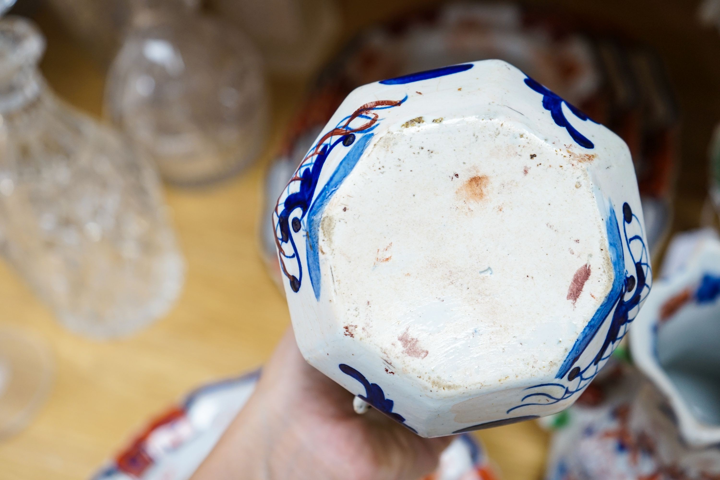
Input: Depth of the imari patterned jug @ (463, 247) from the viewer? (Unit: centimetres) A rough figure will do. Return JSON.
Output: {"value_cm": 29}
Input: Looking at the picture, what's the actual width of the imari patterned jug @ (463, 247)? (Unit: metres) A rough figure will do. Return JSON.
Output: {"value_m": 0.12}
